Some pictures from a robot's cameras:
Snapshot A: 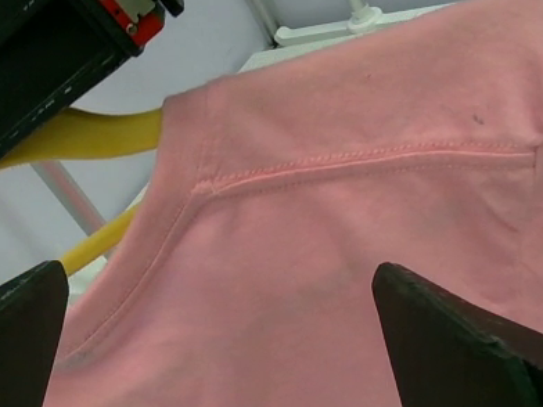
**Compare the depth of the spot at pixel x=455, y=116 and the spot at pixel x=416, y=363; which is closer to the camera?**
the spot at pixel x=416, y=363

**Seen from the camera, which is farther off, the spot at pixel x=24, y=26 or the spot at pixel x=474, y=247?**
the spot at pixel x=474, y=247

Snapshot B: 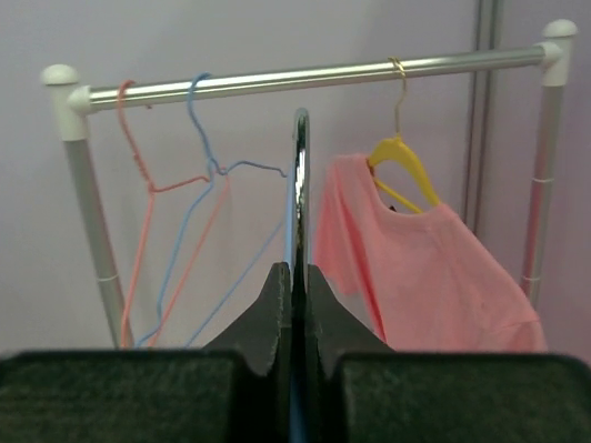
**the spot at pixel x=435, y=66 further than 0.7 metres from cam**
no

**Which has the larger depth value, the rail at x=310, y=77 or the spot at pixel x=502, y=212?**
the spot at pixel x=502, y=212

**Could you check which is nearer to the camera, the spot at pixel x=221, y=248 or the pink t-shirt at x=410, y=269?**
the pink t-shirt at x=410, y=269

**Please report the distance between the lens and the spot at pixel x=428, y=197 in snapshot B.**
0.419 metres

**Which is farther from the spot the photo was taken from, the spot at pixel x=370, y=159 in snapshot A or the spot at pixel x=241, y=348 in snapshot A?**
the spot at pixel x=241, y=348 in snapshot A

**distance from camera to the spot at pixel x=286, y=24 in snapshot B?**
0.585 metres

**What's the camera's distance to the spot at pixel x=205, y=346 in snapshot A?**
0.207 metres

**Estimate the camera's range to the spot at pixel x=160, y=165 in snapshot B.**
0.624 metres

